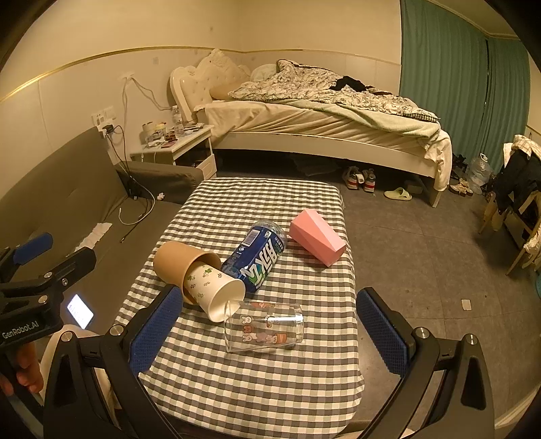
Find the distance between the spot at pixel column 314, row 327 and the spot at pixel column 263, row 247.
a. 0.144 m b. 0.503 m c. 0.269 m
a
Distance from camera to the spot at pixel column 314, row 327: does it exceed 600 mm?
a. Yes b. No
b
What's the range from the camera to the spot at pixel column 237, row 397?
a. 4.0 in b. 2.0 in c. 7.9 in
c
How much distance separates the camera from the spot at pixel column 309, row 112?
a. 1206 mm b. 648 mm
a
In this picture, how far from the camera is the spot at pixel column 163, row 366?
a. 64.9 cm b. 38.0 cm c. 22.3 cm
c
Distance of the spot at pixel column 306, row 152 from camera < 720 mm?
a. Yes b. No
b
